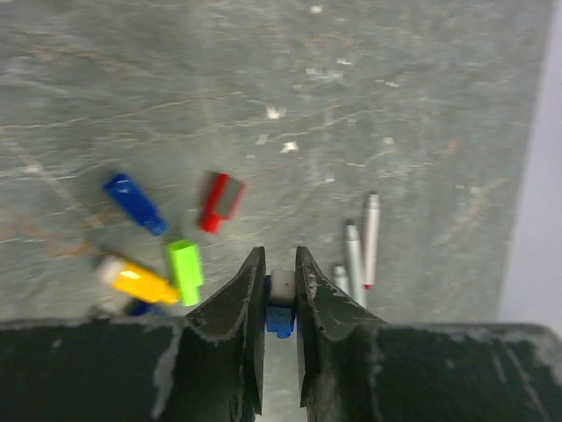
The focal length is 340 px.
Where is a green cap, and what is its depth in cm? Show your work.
Position in the image: (182, 252)
Edges: (173, 275), (201, 269)
Size in pixels = √((201 - 173)² + (275 - 269)²) = 29 px
Real size ≈ 1.5 cm
Distance from the camera = focal length · real size / size in pixels = 340 · 1.5 / 29 = 17.6 cm
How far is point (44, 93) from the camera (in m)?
0.14
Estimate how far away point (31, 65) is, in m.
0.13
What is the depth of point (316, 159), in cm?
24.2
